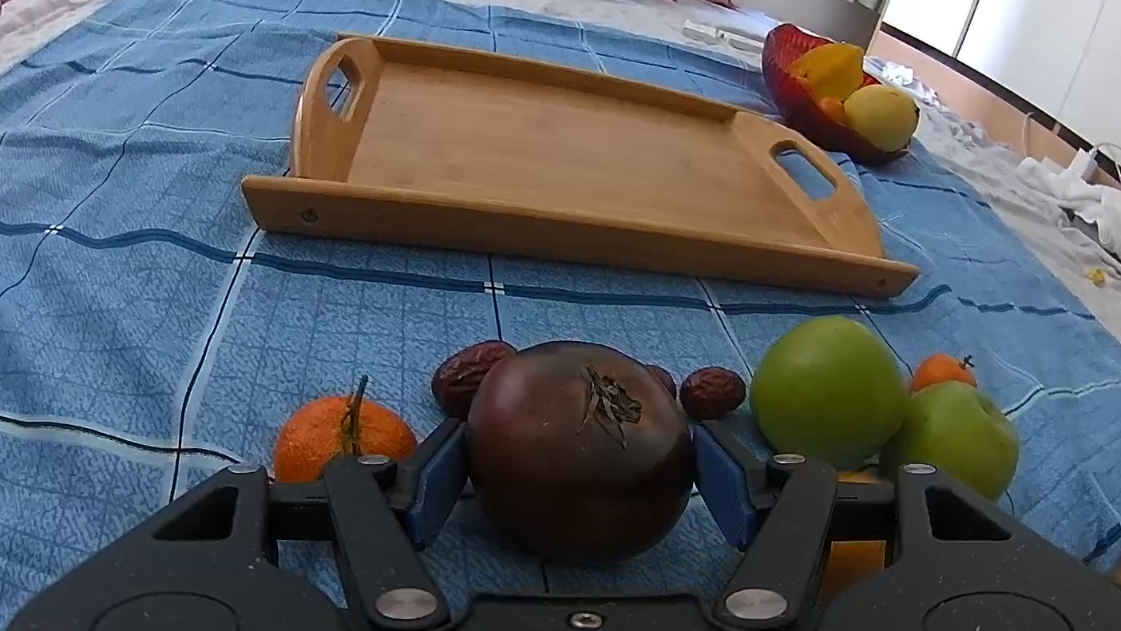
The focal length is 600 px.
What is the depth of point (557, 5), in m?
0.859
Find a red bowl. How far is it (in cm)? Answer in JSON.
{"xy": [779, 66], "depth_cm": 60.0}
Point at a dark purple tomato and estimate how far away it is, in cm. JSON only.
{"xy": [579, 450], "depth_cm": 12.8}
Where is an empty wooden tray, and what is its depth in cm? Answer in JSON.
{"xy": [555, 156], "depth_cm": 36.0}
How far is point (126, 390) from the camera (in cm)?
14.7
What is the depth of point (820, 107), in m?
0.579
